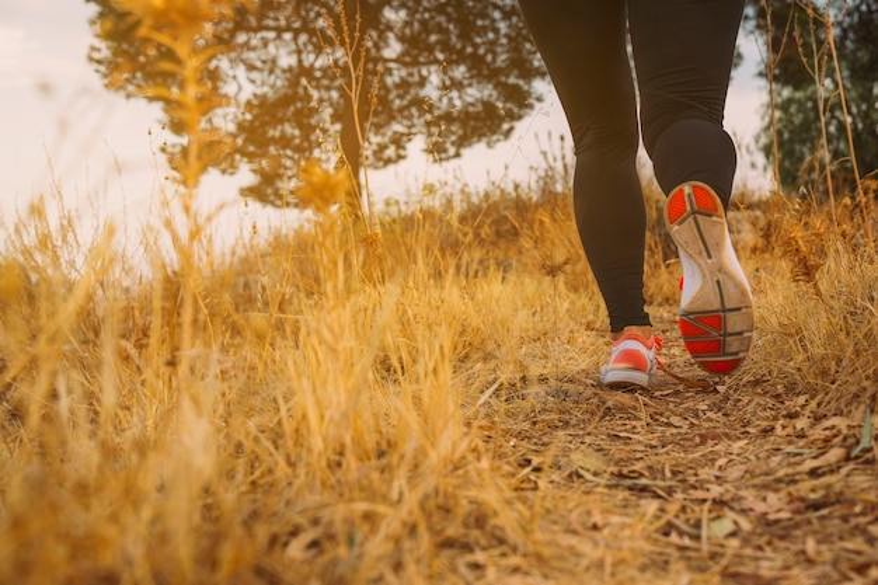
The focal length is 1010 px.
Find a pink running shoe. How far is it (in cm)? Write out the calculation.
Position in the image: (710, 281)
Endpoints: (690, 183), (727, 372)
Size in the image = √((727 - 690)² + (372 - 183)²) = 193 px
True size ≈ 25.0 cm
Depth = focal length · true size / size in the image = 1010 · 25.0 / 193 = 130.8 cm
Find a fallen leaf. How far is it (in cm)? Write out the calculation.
Position in the image: (822, 460)
Endpoints: (787, 473), (846, 452)
Size in the image = √((846 - 787)² + (473 - 452)²) = 63 px
True size ≈ 7.3 cm
Depth = focal length · true size / size in the image = 1010 · 7.3 / 63 = 117.0 cm
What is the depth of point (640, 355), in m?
1.548
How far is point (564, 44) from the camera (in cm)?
149.1
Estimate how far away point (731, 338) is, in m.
1.319
